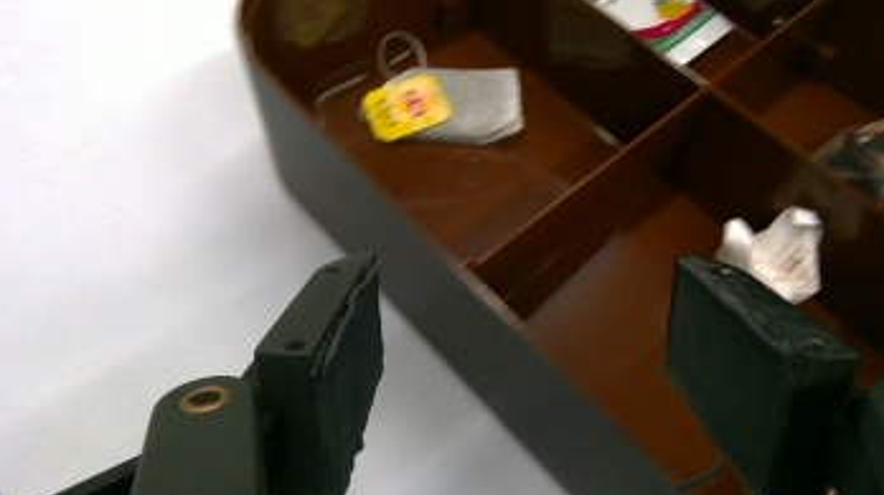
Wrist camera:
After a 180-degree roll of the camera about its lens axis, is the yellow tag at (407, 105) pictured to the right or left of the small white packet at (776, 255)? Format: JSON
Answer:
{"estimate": "right"}
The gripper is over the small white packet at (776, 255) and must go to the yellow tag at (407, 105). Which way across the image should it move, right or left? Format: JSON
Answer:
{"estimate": "left"}
